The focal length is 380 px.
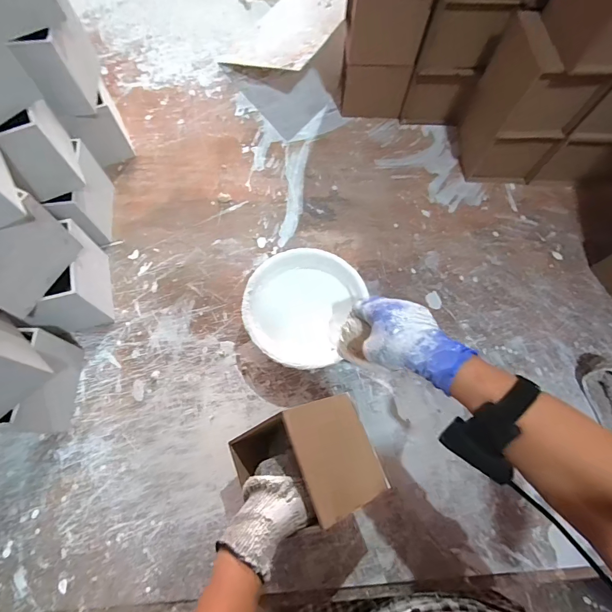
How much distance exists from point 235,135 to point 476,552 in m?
0.743

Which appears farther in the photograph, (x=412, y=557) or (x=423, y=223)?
(x=423, y=223)

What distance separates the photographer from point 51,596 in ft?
1.446

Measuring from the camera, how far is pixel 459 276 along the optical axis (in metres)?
0.612

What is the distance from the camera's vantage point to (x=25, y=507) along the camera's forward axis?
1.555 ft

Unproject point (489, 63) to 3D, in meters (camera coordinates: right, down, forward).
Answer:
(0.281, -0.371, 0.579)

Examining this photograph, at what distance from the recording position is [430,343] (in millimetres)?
378

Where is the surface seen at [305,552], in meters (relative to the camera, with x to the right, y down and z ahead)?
(0.000, 0.301, 0.462)

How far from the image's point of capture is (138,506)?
477mm

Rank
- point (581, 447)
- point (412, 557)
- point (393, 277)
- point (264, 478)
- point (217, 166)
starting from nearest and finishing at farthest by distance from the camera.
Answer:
point (581, 447) < point (264, 478) < point (412, 557) < point (393, 277) < point (217, 166)

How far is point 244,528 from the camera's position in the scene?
34.5 cm

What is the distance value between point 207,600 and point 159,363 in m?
0.309

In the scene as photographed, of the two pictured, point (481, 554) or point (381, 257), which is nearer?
point (481, 554)

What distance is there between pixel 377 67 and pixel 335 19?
13.1 centimetres

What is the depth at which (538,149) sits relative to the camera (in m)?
0.598

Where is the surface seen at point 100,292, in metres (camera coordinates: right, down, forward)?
(-0.294, -0.019, 0.540)

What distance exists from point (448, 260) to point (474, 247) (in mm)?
53

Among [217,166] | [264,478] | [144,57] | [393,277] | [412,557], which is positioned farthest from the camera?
[144,57]

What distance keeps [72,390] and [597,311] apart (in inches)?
31.02

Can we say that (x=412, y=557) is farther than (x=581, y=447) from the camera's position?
Yes

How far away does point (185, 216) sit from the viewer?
2.074 ft

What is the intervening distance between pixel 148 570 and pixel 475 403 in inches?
16.64

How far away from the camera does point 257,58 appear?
0.705 meters
